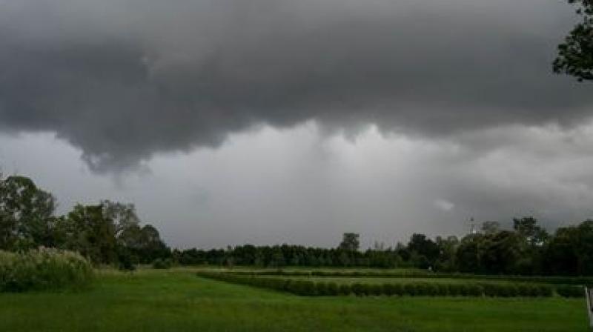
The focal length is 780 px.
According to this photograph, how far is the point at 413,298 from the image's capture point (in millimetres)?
47562

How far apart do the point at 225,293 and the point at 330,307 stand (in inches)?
579

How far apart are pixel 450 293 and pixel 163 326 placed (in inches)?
1461

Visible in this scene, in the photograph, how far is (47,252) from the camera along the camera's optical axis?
4322 cm

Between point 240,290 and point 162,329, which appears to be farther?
point 240,290

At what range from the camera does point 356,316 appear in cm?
2767

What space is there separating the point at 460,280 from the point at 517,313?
4758 centimetres

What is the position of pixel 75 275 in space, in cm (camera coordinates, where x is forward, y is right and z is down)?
(4284, -1209, 597)

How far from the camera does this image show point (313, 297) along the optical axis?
157ft

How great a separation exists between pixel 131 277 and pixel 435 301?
103 feet

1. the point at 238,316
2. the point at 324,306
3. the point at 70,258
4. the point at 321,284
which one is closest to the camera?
the point at 238,316

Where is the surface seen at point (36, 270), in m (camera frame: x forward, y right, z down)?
(41.53, -13.76, 5.55)

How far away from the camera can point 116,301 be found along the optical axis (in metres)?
32.7

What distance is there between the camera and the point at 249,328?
2097 centimetres

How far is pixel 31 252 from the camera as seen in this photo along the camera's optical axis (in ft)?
141

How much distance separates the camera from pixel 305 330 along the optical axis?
68.4 ft

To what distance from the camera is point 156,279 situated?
65.4 meters

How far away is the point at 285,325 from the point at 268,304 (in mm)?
11433

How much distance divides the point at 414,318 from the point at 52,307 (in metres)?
12.9

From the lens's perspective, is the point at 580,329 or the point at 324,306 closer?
the point at 580,329

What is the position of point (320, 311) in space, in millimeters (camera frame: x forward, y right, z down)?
(29750, 914, 5526)

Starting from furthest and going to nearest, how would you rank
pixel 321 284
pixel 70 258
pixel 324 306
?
pixel 321 284 → pixel 70 258 → pixel 324 306

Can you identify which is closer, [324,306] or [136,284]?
[324,306]
